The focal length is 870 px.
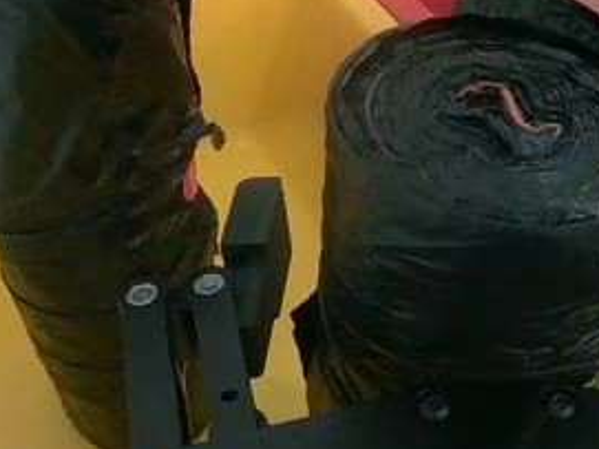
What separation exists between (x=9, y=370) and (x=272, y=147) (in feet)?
0.398

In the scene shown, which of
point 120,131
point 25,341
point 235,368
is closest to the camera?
point 235,368

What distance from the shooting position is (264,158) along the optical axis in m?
0.345

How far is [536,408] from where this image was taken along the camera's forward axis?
4.57 inches

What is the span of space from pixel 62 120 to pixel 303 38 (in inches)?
6.83

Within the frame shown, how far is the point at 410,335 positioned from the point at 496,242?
0.024 m

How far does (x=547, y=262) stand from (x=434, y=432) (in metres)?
0.027

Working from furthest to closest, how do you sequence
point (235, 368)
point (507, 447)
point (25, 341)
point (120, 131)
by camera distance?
point (25, 341), point (120, 131), point (235, 368), point (507, 447)

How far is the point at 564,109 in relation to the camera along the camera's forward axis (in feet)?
0.394

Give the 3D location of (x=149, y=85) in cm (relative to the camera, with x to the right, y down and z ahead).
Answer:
(-2.9, -2.8, 17.9)

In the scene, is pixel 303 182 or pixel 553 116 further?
pixel 303 182

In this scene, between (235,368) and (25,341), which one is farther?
(25,341)

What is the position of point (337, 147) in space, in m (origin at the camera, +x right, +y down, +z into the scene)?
(0.005, -0.011, 0.122)

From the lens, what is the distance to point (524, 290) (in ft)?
0.368

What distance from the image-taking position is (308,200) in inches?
12.99

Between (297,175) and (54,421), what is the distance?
0.118 m

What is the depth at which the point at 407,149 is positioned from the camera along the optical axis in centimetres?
11.7

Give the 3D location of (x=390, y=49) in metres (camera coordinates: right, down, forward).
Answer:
(0.014, -0.027, 0.132)

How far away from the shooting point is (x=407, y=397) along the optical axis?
0.120m

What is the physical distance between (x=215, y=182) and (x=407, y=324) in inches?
8.70

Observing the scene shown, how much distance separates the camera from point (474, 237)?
0.358ft

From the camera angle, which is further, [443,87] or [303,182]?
[303,182]

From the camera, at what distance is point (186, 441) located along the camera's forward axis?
0.139 m
